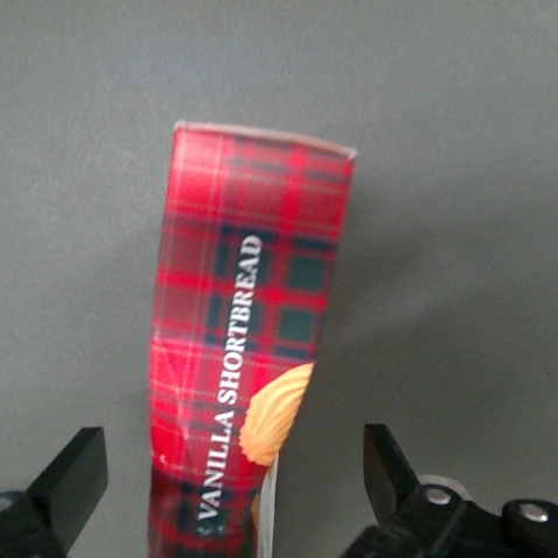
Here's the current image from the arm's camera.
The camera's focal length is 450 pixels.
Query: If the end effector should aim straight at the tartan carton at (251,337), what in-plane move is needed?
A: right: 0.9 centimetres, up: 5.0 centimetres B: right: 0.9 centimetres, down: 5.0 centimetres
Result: A
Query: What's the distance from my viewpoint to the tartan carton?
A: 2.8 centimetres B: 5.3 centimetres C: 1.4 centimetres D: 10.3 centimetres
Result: D
